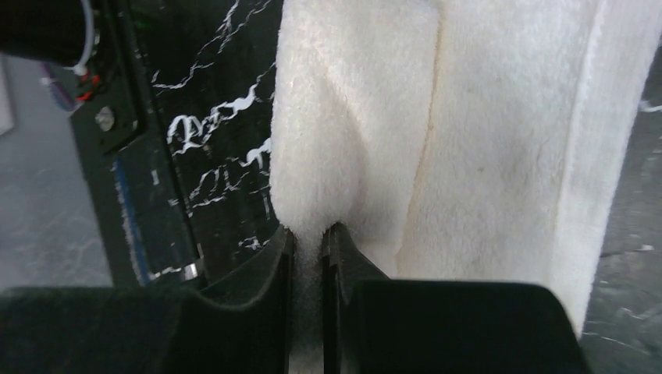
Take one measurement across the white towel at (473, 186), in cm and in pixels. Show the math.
True size ≈ 12.5 cm
Edges: (272, 186), (615, 186)
Apparent size = 615 − 272 = 343 px
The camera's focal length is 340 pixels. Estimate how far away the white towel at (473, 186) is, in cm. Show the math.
Distance from the camera = focal length × true size / apparent size = 340 × 12.5 / 343 = 12.4 cm
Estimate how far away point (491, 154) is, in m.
0.129
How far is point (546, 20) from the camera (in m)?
0.117
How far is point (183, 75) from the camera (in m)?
0.234
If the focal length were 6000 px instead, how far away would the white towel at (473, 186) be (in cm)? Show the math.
Distance from the camera = focal length × true size / apparent size = 6000 × 12.5 / 343 = 218.7 cm
